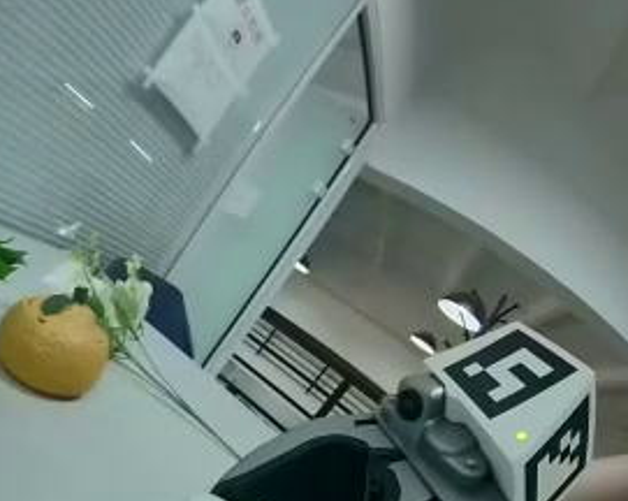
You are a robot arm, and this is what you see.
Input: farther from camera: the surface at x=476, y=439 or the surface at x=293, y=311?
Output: the surface at x=293, y=311
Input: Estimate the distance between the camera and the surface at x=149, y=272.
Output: about 0.990 m
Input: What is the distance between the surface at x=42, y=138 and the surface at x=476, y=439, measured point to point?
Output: about 0.897 m
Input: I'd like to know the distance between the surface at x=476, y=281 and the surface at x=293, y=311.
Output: about 1.911 m
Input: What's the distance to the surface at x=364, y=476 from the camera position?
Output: about 0.192 m
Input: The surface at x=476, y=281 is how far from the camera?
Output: about 3.267 m
